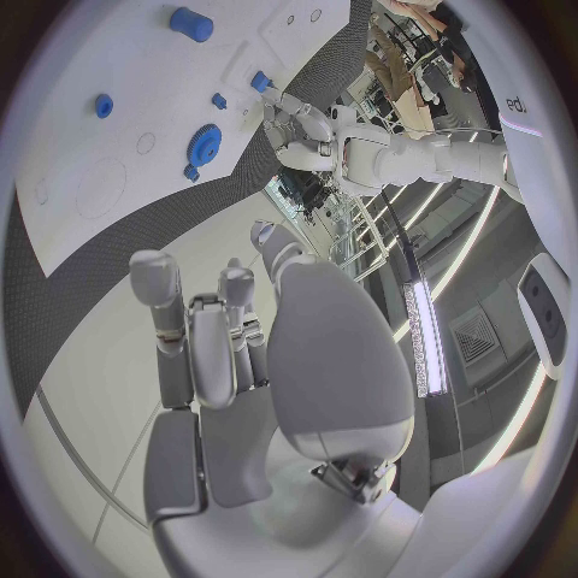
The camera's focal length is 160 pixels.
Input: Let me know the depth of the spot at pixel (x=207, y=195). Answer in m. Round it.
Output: The camera is 0.36 metres from the spot at pixel (x=207, y=195).
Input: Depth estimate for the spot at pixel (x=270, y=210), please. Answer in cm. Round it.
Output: About 139 centimetres.
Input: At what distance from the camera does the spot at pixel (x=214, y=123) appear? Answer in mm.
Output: Depth: 187 millimetres.
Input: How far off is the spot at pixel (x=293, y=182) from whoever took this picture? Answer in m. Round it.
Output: I'd say 1.80 metres.
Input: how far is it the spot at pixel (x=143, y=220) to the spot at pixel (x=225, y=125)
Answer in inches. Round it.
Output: Estimated: 8 inches.
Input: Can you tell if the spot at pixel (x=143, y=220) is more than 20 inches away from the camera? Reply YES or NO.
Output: NO
